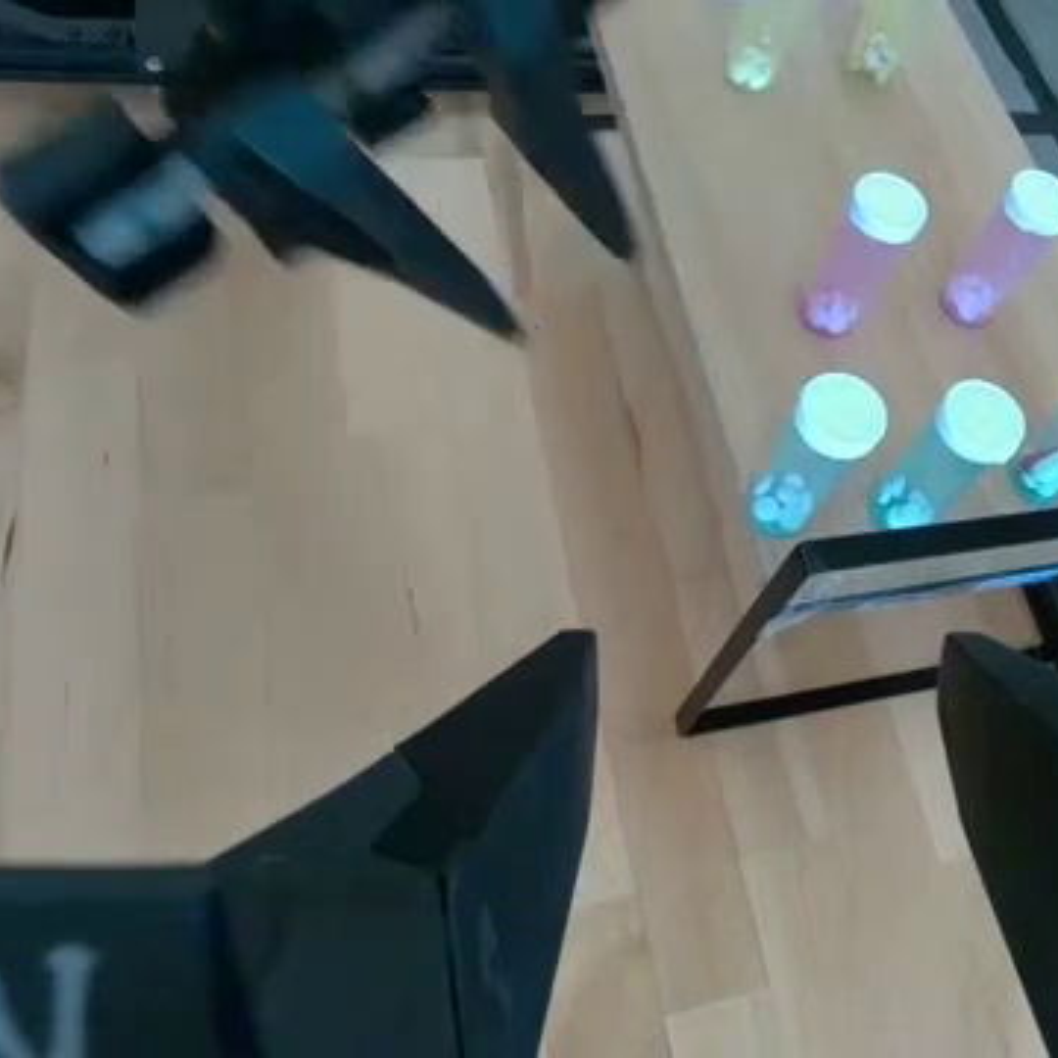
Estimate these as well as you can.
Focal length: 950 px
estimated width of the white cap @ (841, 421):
2.7 cm
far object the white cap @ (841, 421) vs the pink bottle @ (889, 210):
the pink bottle
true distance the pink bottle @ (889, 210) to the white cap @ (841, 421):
9.4 cm
